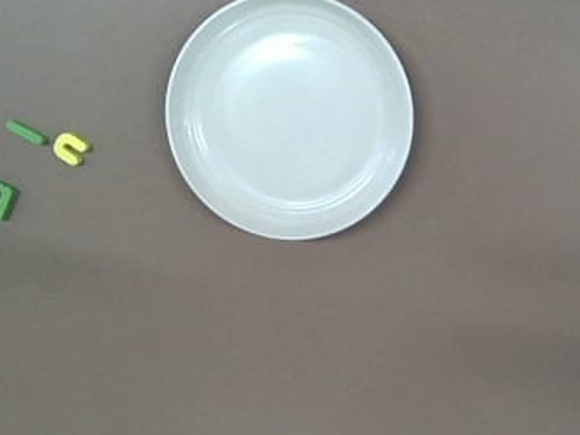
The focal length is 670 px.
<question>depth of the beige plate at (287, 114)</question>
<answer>560 millimetres</answer>
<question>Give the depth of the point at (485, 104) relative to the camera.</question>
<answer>538 millimetres</answer>
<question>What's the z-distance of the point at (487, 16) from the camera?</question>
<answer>523 millimetres</answer>
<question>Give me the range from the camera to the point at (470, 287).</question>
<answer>574 millimetres</answer>
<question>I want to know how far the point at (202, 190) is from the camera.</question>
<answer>574 millimetres</answer>
